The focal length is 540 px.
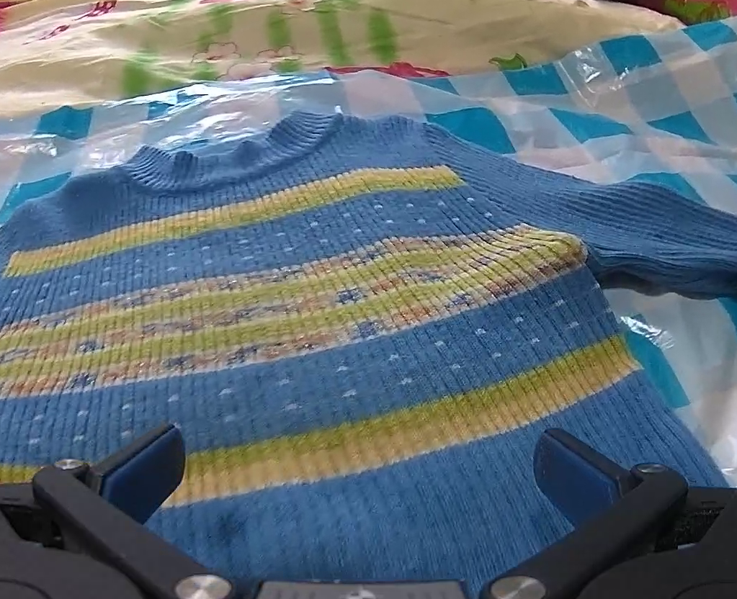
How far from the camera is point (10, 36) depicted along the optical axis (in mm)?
667

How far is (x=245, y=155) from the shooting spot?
32.3 cm

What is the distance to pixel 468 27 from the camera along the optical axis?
1.563ft

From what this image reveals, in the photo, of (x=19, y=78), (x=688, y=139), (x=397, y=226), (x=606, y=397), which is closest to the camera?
(x=606, y=397)

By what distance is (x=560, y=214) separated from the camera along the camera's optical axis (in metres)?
0.285

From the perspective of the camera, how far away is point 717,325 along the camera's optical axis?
23.6 cm

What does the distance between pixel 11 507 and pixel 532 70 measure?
51.8 cm

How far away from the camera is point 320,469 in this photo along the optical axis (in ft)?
0.598

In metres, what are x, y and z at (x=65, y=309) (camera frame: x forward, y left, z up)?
(0.238, 0.151, -0.004)

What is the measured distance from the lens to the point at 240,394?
203mm

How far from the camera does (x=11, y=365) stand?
208 millimetres

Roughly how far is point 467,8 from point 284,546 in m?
0.505

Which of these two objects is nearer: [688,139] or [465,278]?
[465,278]

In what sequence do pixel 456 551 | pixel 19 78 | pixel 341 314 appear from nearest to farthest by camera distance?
pixel 456 551, pixel 341 314, pixel 19 78

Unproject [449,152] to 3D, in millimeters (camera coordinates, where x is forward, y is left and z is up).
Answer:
(330, -52, 94)

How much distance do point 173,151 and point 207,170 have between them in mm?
63

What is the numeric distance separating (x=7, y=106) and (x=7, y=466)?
15.53 inches

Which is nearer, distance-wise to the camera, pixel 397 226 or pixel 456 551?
pixel 456 551

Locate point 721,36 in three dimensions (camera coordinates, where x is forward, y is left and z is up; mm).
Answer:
(411, -360, 269)

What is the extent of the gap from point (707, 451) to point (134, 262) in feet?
0.931

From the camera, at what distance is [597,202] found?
0.948 ft

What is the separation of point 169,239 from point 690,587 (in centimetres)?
27.8

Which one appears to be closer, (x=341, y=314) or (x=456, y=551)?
(x=456, y=551)
